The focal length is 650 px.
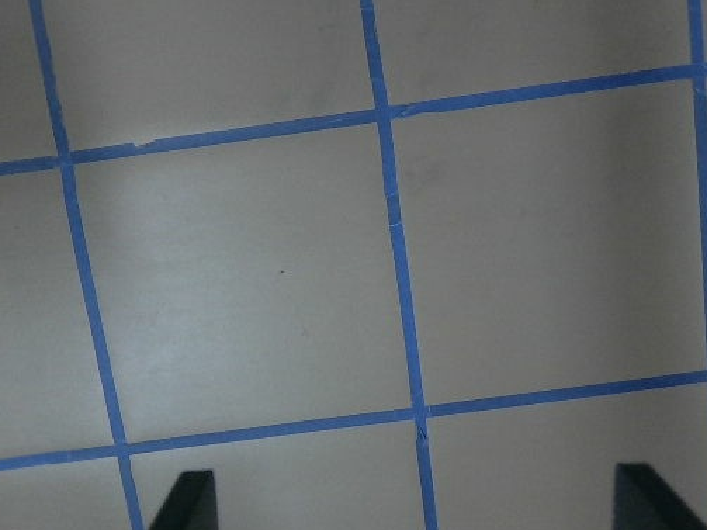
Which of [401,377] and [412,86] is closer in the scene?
[412,86]

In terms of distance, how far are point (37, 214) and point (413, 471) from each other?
0.36m

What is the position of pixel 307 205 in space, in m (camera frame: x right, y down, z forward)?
(-0.036, -0.045, 0.502)

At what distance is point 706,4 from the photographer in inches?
18.39

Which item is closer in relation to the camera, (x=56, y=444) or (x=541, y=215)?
(x=541, y=215)

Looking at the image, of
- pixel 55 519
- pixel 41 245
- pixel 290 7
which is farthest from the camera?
pixel 55 519

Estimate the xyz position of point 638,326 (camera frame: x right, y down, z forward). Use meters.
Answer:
(0.224, 0.049, 0.512)

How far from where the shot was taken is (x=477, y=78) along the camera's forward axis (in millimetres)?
481

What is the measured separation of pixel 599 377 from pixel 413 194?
0.683 feet

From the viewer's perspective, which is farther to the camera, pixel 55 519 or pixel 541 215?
pixel 55 519

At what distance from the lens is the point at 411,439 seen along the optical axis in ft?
1.75

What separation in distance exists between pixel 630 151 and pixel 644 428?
22.2cm

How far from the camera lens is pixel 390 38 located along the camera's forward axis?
1.566 ft

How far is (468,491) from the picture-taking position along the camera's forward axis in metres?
0.54

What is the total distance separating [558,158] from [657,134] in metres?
0.07

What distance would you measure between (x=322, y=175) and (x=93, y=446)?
0.29 m

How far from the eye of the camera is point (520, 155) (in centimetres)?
49.0

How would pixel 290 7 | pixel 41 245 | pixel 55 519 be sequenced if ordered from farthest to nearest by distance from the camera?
1. pixel 55 519
2. pixel 41 245
3. pixel 290 7

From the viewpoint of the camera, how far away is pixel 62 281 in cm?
51.8

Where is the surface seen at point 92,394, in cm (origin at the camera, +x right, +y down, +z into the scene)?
(-21.1, 10.4, 53.4)

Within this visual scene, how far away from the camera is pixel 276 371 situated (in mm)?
526

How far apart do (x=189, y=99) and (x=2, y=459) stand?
13.17 inches

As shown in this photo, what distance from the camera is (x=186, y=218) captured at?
506 mm
